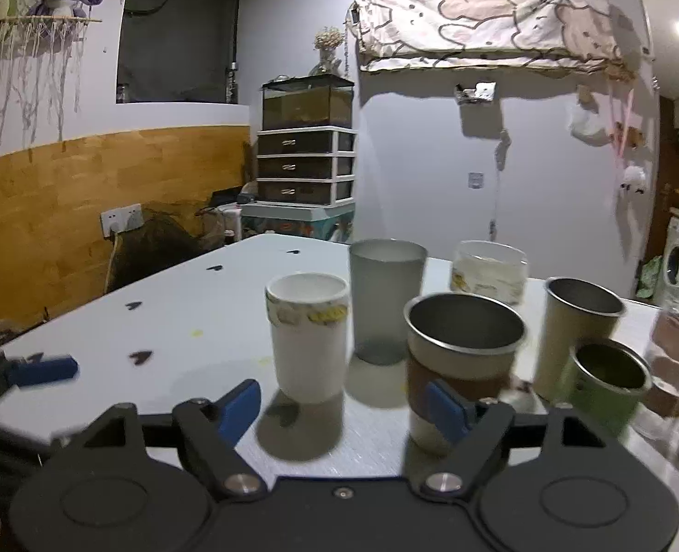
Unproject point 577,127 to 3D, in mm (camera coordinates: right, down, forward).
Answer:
(791, -518, 870)

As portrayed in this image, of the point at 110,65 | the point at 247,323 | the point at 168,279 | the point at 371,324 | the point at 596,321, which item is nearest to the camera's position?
the point at 596,321

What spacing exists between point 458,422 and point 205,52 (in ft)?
5.58

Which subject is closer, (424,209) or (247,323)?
(247,323)

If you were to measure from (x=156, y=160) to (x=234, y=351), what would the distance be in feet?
3.51

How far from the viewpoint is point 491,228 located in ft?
3.76

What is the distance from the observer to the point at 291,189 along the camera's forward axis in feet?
4.03

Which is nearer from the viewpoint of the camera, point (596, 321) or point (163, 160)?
point (596, 321)

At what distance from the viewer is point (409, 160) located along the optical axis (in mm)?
1218

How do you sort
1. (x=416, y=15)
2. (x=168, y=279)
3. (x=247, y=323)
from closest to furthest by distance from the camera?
(x=247, y=323), (x=168, y=279), (x=416, y=15)

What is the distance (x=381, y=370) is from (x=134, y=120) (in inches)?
47.64

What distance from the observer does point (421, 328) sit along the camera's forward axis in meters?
0.24

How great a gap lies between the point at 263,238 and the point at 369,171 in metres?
0.67

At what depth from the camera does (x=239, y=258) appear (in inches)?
26.19

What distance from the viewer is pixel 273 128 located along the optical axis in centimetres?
123.8

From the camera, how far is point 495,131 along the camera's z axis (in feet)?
3.38

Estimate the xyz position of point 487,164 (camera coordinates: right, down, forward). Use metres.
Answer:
(0.516, -0.401, 1.084)

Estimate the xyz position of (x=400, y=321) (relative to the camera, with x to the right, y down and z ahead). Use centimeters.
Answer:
(5.7, 4.2, 31.9)

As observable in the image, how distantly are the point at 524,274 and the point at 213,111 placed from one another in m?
1.44

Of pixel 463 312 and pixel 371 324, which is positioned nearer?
pixel 463 312

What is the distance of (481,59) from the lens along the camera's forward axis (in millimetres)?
928

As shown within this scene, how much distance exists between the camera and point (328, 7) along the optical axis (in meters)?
1.13

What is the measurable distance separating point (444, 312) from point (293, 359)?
123 millimetres
